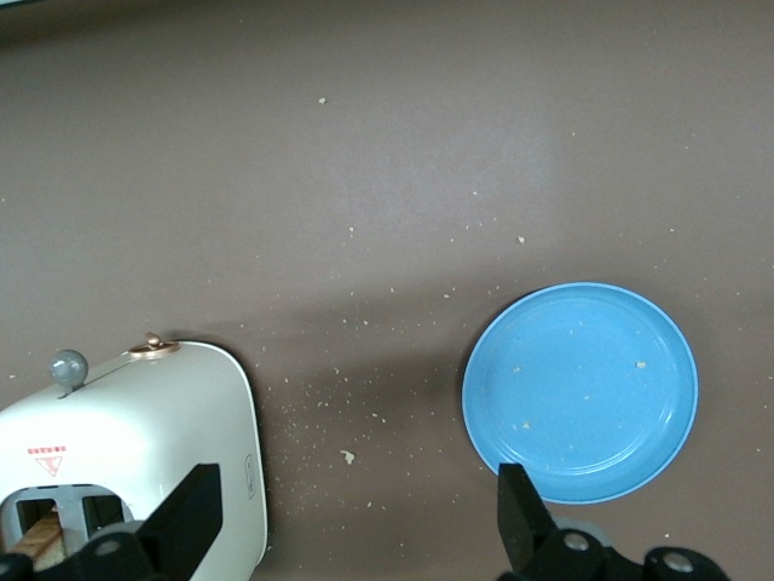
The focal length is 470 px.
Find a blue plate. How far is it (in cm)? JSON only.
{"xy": [582, 384], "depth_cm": 41.6}
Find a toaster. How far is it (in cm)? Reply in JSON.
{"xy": [98, 447], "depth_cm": 27.6}
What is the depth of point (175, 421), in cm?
30.7
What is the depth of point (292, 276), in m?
0.421
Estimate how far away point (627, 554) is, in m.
0.442
